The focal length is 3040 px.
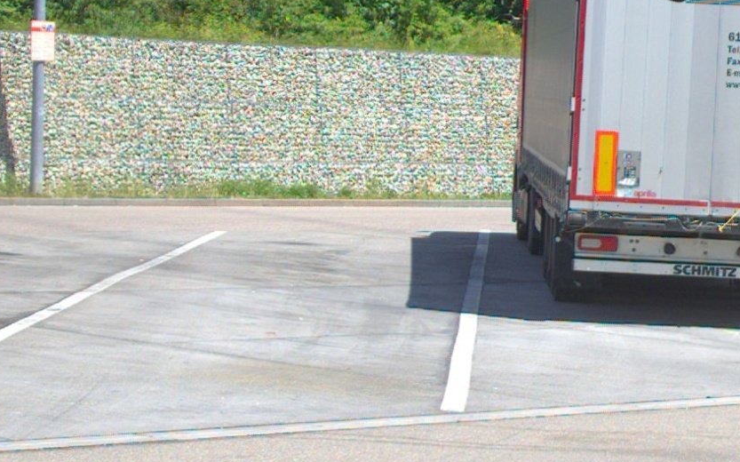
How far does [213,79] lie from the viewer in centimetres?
5146

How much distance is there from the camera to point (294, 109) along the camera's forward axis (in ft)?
172

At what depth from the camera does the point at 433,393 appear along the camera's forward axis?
792 inches

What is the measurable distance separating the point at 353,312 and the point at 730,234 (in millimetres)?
5110

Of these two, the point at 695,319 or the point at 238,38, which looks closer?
the point at 695,319

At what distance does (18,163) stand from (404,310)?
72.9 feet

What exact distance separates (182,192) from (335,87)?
5.25 m

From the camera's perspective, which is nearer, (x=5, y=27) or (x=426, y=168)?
(x=5, y=27)

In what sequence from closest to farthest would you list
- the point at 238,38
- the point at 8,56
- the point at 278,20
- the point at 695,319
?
the point at 695,319 → the point at 8,56 → the point at 238,38 → the point at 278,20

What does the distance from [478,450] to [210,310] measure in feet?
32.7

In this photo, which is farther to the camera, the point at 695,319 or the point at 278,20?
the point at 278,20

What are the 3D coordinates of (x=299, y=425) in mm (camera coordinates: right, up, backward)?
(-416, -1143, -18096)

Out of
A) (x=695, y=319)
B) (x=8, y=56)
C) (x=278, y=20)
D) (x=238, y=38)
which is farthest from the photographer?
(x=278, y=20)

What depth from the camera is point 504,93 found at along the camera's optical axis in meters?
56.0

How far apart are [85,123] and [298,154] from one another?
4.41m

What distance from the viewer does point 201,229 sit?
39.9 metres

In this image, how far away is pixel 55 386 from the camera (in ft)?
64.4

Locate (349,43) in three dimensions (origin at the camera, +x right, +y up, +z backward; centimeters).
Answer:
(-37, 334, -5489)

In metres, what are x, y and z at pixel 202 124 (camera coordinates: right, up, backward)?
(-2.80, 1.76, -51.09)

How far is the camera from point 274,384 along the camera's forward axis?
2024cm

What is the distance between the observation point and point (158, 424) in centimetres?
1771

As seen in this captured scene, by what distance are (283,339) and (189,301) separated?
353cm

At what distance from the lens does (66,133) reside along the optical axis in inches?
1897
